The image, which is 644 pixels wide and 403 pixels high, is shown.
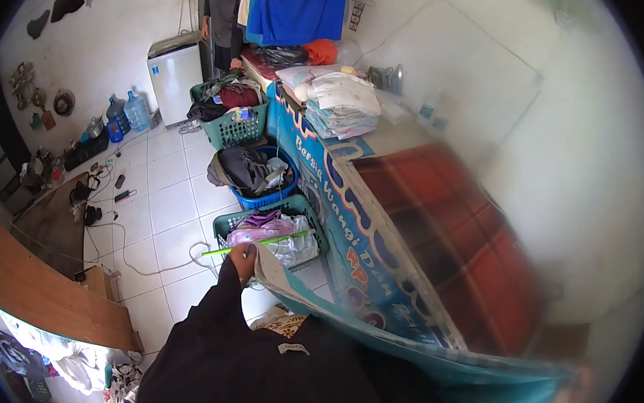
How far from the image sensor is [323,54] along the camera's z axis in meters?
1.24

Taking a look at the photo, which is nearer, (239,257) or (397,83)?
(239,257)

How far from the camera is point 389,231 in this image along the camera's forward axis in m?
0.69

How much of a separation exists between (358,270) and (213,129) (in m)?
1.04

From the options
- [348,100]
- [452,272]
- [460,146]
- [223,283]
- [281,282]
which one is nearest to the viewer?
[223,283]

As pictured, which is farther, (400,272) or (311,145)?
(311,145)

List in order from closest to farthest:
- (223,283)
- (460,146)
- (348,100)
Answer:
(223,283), (348,100), (460,146)

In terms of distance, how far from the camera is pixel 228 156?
1185 millimetres

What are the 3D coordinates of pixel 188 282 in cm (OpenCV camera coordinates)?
(-83.3, 50.2, 119.6)

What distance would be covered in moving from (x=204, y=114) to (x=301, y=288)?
1.04 metres

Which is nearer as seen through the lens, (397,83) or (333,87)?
(333,87)

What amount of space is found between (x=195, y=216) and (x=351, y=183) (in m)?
1.22

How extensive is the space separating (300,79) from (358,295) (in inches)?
37.96

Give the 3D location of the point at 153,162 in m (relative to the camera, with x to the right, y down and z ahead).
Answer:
(-1.509, -0.361, 1.633)

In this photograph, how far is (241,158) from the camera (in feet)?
3.95

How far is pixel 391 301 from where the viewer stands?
762 mm

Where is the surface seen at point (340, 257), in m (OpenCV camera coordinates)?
(0.086, 0.261, 1.044)

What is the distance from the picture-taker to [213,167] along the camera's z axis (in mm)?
1120

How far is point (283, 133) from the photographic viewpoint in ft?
4.19

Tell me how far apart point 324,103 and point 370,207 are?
0.40 meters

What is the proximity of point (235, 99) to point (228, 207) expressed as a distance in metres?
0.77

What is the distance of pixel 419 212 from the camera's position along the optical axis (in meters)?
0.78

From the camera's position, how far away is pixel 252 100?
120.8cm
